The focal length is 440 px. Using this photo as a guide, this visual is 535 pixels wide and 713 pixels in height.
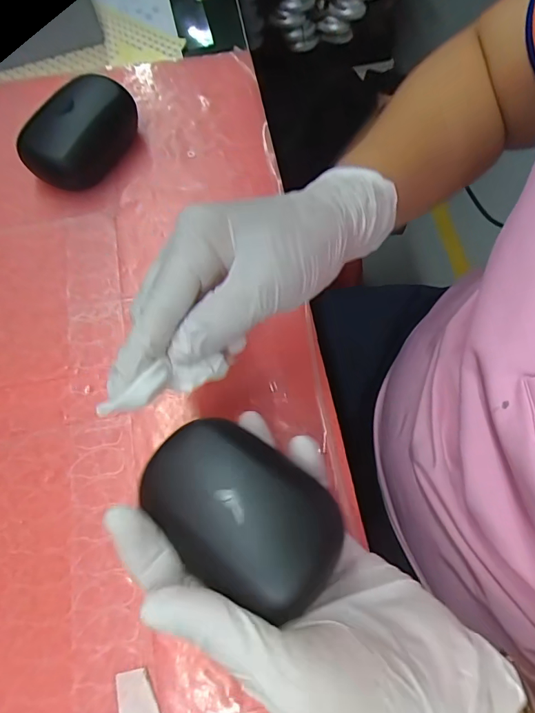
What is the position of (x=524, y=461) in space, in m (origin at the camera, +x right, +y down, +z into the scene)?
(0.112, 0.046, 0.191)

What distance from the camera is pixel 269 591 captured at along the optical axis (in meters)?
0.160

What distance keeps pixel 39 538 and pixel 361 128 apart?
0.673m

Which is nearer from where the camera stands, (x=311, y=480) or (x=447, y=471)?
(x=311, y=480)

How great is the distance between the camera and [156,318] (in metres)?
0.177

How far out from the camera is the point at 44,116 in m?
0.295

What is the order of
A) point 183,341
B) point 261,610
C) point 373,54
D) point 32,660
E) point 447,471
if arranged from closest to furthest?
point 261,610 → point 183,341 → point 32,660 → point 447,471 → point 373,54

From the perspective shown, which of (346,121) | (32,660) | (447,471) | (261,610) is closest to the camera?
(261,610)

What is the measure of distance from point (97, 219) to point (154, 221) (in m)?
0.040

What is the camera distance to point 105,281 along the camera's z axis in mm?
288

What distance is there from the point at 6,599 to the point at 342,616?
0.173 meters

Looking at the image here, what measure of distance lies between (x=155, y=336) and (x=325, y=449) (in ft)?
0.409

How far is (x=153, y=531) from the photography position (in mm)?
172

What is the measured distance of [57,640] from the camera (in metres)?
0.216

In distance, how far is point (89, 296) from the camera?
0.284 m

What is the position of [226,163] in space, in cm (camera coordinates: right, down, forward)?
(-3.0, -14.3, 32.5)

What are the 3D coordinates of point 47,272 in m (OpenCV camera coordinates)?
(-0.149, -0.057, 0.296)

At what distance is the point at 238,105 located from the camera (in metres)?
0.345

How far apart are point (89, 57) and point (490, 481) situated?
0.449 metres

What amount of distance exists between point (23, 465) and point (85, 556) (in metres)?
0.062

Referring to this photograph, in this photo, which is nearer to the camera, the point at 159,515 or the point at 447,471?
the point at 159,515

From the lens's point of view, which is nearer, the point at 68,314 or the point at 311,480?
the point at 311,480

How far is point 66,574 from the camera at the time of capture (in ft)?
0.745
